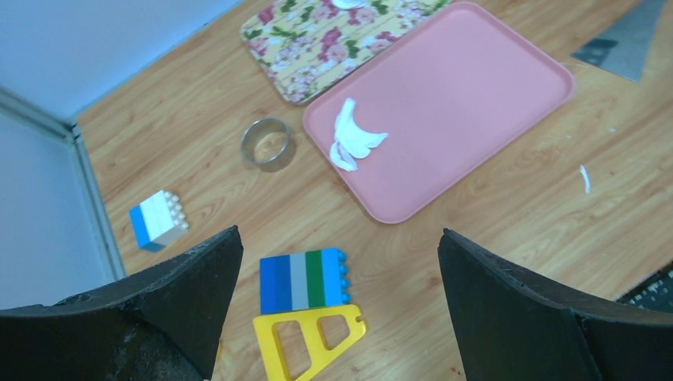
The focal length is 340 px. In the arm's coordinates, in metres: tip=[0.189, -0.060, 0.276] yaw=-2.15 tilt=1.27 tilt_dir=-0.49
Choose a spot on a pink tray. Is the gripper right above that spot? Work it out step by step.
Pink tray: pixel (454, 91)
Spot straight below the gripper: (398, 291)
Offset right in the image ≈ 0.088 m
Offset up in the image ≈ 0.260 m
Image right, in the arm's axes = (cos(yaw), sin(yaw)) = (cos(-2.15), sin(-2.15)) = (-0.547, -0.837)
Image up, in the arm's axes = (-sin(yaw), cos(yaw)) = (0.837, -0.547)
Move = offset right · image right + offset up · image up = 0.088 · (-0.547, -0.837) + 0.260 · (0.837, -0.547) = (0.169, -0.216) m
Goal = tip + move = (0.189, -0.060) + (0.169, -0.216) = (0.358, -0.276) m
Distance to move = √(0.169² + (-0.216)²) = 0.274 m
Lined up (within 0.02 m)? 0.274 ≥ 0.02, so no
